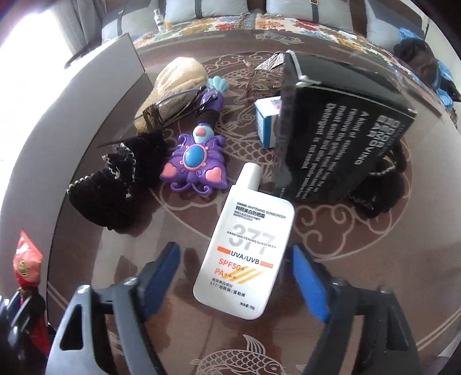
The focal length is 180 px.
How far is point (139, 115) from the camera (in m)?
0.159
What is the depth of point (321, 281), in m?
0.073
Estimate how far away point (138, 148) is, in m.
0.124
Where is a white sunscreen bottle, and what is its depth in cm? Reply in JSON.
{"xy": [236, 279], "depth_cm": 10.1}
